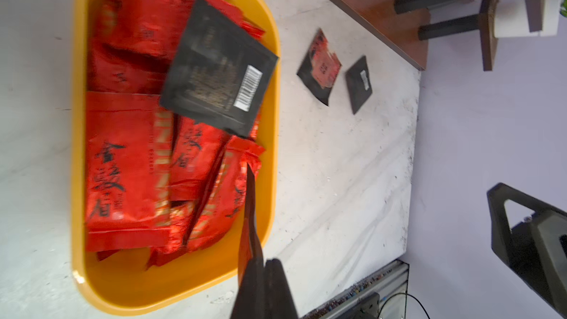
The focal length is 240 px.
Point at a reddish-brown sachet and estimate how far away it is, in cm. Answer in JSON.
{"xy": [127, 121], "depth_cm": 16.9}
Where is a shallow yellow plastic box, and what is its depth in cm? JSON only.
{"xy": [125, 290], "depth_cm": 17.2}
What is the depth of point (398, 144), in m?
0.633
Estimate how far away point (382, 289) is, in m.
0.605
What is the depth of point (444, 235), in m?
0.663
